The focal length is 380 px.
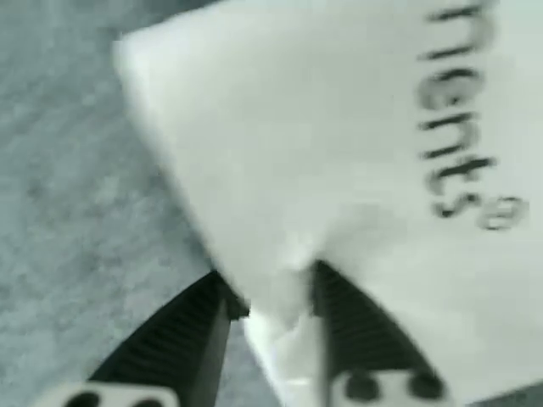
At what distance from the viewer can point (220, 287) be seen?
0.388 ft

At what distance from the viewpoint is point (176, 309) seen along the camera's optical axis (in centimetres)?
10.6

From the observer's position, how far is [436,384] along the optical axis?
2.94 inches

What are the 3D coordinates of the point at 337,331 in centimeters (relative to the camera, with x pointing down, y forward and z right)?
(3.2, 9.5, 1.8)

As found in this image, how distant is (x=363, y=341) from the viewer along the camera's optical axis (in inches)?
3.59

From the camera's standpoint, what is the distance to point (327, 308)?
10.5 cm

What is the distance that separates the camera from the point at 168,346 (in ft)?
0.30

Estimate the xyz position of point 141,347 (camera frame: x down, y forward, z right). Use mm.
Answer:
(35, 92, -29)

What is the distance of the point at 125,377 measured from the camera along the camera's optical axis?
0.08 meters

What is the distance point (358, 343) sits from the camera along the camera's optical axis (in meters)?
0.09

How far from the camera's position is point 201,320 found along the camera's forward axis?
103mm
